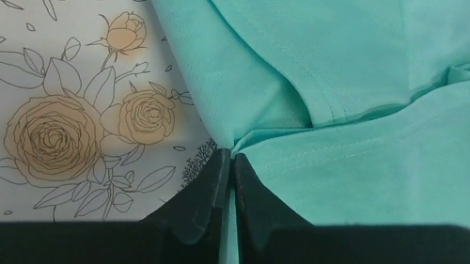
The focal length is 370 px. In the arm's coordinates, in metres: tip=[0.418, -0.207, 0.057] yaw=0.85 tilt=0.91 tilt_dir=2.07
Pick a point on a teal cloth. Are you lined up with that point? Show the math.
Teal cloth: at (325, 13)
Where the gripper would land if lowered straight down: (198, 149)
Gap right in the image ≈ 0.062 m
Gap up in the image ≈ 0.069 m
Image right, in the arm's axes = (cos(yaw), sin(yaw)) = (cos(0.85), sin(0.85)) = (0.660, 0.751)
Image up, in the arm's axes = (-sin(yaw), cos(yaw)) = (-0.751, 0.660)
Move = gap right * image right + gap up * image up = 0.062 * (0.660, 0.751) + 0.069 * (-0.751, 0.660) = (-0.011, 0.092) m
New position = tip + move = (0.418, -0.207) + (-0.011, 0.092) = (0.407, -0.115) m
Length of the move = sqrt((-0.011)^2 + 0.092^2) = 0.093 m
Lined up (within 0.02 m)? 0.093 >= 0.02, so no
